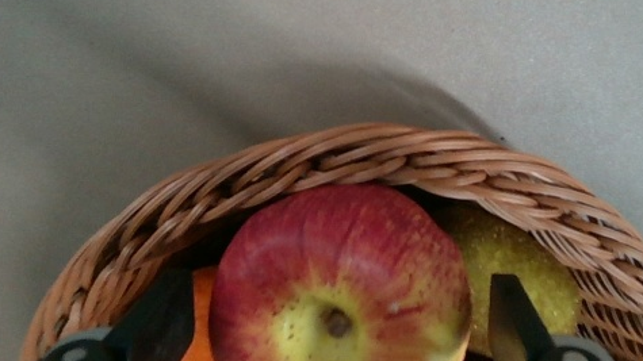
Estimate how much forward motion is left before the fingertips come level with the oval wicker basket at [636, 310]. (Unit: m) 0.022 m.
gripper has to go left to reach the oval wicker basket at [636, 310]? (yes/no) no
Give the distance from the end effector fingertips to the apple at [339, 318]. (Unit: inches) It's 1.2 in.
